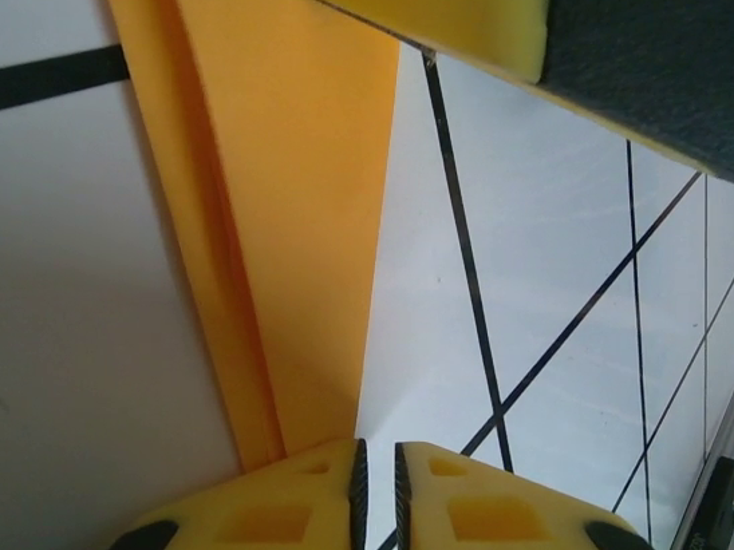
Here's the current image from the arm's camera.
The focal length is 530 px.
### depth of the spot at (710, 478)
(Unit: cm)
I'd say 35.3 cm.

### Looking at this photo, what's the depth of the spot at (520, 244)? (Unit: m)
The camera is 0.136 m from the spot at (520, 244).

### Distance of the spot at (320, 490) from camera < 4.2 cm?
No.

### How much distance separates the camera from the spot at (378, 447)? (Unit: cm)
About 10.5 cm from the camera.

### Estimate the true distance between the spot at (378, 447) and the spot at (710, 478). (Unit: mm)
~354 mm

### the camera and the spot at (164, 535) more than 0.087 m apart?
No.

